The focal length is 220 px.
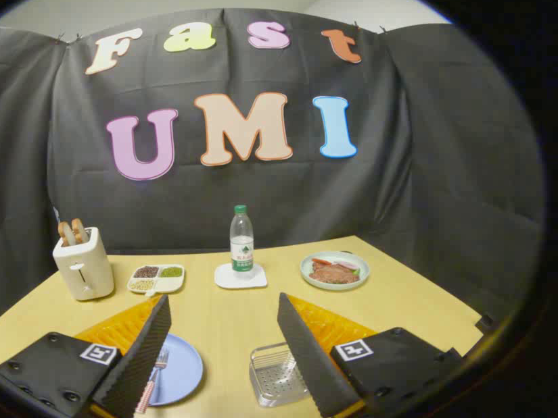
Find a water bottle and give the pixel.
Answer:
[241, 239]

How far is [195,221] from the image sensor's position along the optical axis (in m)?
0.84

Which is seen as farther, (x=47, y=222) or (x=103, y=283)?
(x=47, y=222)

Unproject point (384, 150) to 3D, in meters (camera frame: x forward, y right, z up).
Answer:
(1.001, 0.551, 0.327)

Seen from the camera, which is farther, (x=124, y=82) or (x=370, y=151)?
(x=370, y=151)

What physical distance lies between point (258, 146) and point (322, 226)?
46.7 centimetres

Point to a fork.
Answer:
[155,374]

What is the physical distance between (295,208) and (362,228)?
0.35 m

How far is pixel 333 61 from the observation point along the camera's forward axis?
0.93 meters

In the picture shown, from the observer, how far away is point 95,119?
0.63 metres

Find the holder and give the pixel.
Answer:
[273,374]

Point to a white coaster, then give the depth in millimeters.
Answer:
(240,276), 570 millimeters

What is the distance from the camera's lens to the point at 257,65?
82.1cm

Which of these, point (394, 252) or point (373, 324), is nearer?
point (373, 324)

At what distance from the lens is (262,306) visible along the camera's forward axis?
0.46 meters

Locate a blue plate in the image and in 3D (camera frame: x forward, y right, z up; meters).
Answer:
(182, 371), at (0.234, -0.131, -0.300)

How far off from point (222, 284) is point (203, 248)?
0.37 m

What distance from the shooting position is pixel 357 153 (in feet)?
3.25

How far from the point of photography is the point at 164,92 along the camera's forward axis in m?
0.72

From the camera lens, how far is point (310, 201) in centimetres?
94.9

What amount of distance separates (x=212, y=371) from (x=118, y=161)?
886mm

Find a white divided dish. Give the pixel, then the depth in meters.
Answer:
[155, 279], 0.517 meters

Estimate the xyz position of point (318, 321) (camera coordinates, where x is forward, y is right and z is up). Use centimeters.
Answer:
(10.6, 2.5, -7.0)
